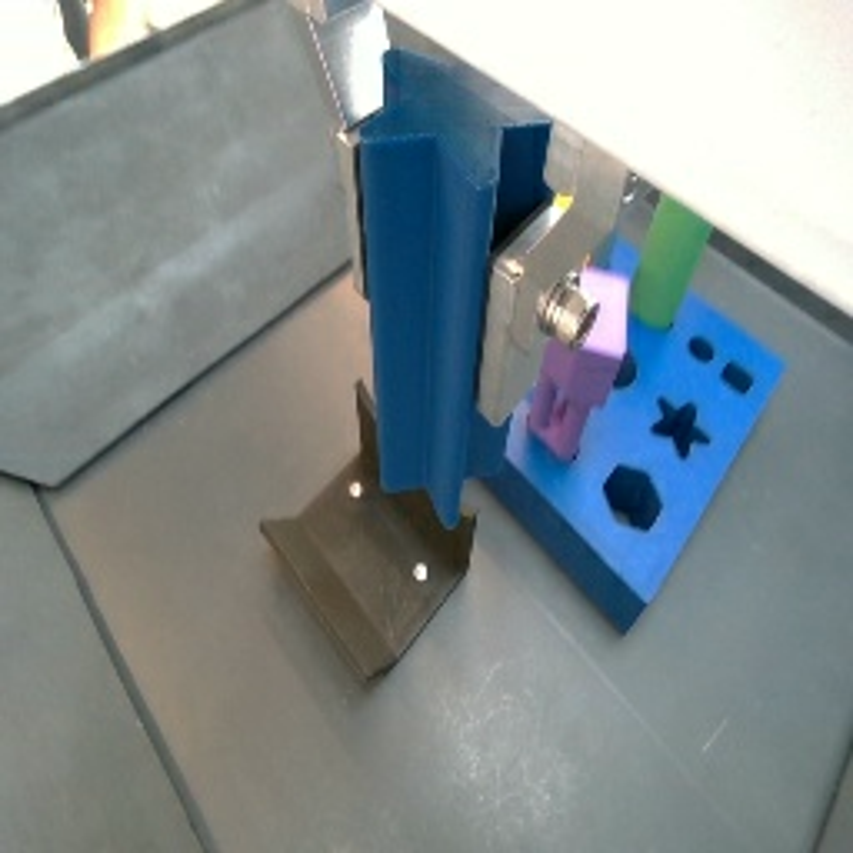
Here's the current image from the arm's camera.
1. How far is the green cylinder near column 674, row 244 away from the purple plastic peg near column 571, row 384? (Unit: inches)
Looks like 6.0 in.
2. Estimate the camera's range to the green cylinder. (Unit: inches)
Its depth is about 16.0 in.
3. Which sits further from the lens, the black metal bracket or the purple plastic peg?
The black metal bracket sits farther back.
